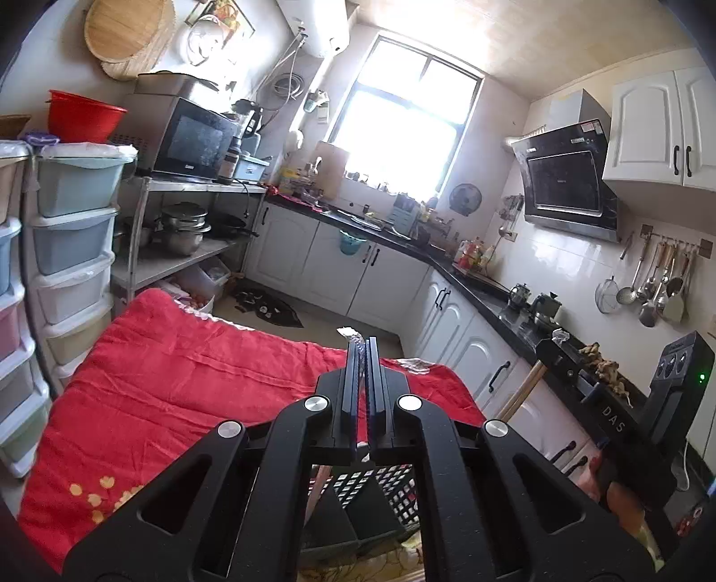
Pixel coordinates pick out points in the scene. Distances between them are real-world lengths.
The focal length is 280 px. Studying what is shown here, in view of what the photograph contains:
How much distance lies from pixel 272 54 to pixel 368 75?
107.5cm

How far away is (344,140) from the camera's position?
7.403 feet

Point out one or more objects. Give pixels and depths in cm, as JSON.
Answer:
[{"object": "red floral quilt", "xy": [178, 371], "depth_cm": 36.1}]

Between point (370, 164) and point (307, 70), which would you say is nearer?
point (307, 70)

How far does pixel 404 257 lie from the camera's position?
189.1cm

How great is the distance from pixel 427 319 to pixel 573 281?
35.93 inches

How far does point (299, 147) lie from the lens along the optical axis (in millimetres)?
2008

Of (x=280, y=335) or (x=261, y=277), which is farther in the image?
(x=261, y=277)

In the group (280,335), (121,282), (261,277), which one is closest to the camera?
(121,282)

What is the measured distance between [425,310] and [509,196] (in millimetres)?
1370

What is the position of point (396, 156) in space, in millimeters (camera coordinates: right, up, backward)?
(353, 1165, -2296)

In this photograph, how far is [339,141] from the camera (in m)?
2.258

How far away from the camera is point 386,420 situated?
0.075 m

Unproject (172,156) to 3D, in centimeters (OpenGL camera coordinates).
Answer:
(-62.0, 43.2, -69.7)

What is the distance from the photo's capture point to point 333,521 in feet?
0.621

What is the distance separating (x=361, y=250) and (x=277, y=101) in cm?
132.3

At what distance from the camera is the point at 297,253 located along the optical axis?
1.898 meters

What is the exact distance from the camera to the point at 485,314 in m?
1.019
